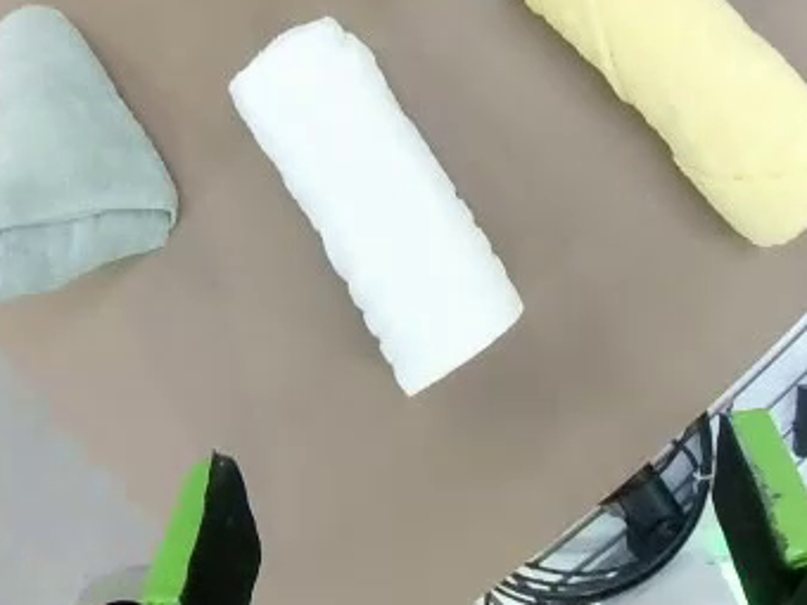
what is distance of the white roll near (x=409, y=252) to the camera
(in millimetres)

470 mm, roughly.

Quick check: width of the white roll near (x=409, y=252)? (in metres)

Approximately 0.079 m.

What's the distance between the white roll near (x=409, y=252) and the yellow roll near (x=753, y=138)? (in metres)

0.201 m or so.

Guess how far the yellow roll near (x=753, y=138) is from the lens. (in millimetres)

Roughly 443 mm from the viewpoint.

